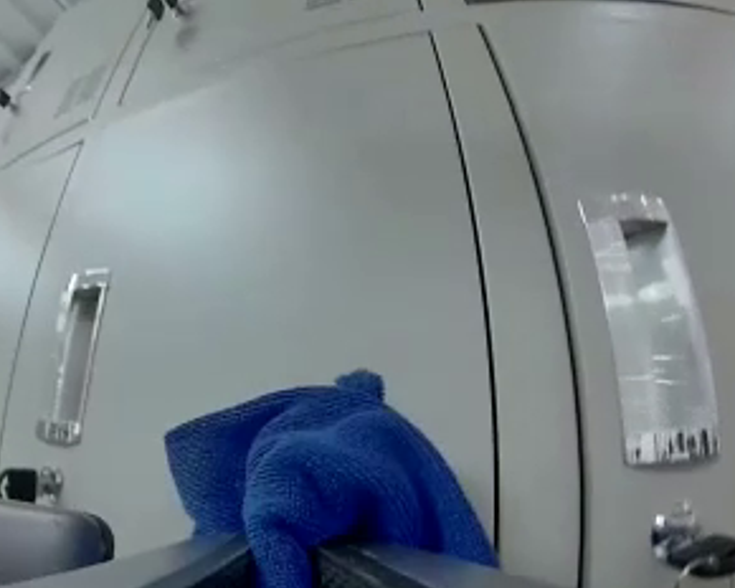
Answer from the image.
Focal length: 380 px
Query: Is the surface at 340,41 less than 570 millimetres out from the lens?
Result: Yep
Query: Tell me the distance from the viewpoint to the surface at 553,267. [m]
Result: Approximately 0.156 metres
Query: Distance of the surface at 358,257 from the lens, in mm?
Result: Approximately 173 millimetres
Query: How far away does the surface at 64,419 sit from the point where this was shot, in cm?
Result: Approximately 16.5 centimetres
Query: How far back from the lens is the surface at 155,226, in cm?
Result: Approximately 20.7 centimetres
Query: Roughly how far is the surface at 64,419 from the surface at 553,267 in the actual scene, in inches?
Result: Approximately 10.1 inches
